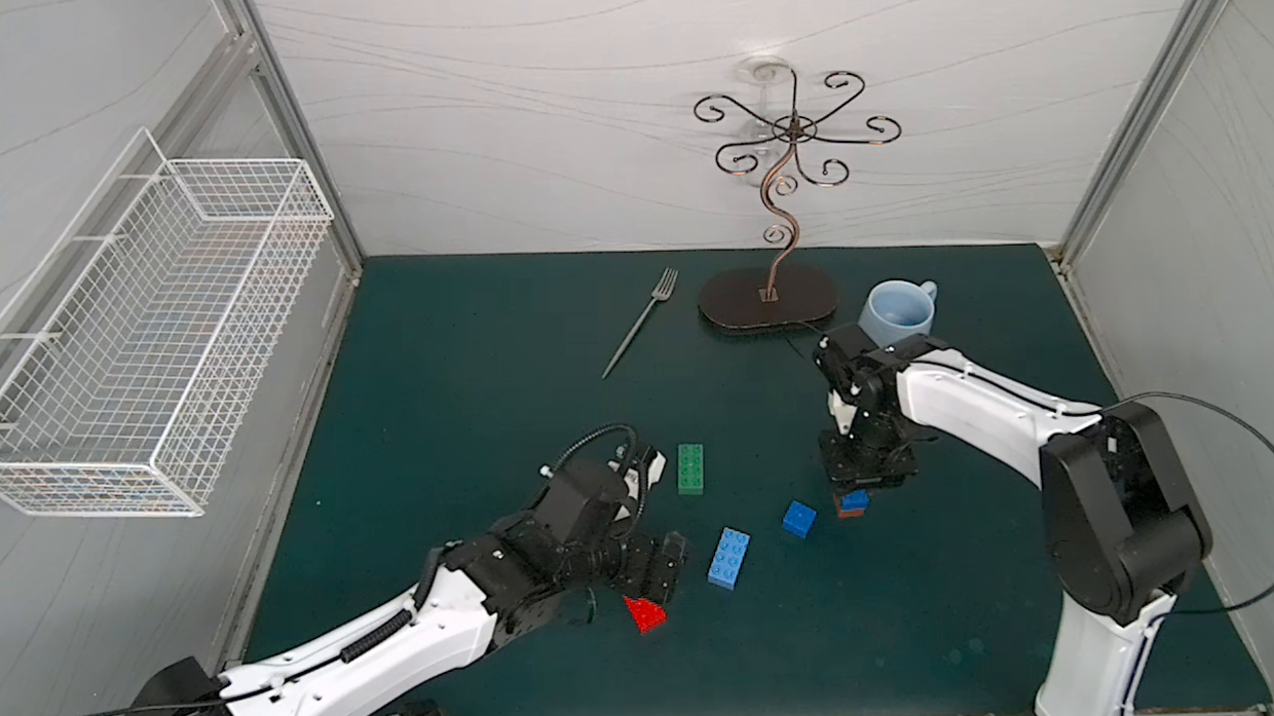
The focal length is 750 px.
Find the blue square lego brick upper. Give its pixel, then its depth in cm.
(799, 518), 92.7 cm
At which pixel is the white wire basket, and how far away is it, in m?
(118, 381), 0.688 m
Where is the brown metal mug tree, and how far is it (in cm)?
(752, 299), 116.8 cm
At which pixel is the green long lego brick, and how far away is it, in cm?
(689, 456), 98.2 cm
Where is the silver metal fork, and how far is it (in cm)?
(666, 285), 119.3 cm
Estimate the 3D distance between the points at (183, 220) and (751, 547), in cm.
73.3
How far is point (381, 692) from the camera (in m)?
0.499
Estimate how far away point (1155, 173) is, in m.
1.066
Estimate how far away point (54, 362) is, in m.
0.637
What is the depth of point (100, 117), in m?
0.713
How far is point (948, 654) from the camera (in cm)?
84.0
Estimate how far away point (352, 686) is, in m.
0.473
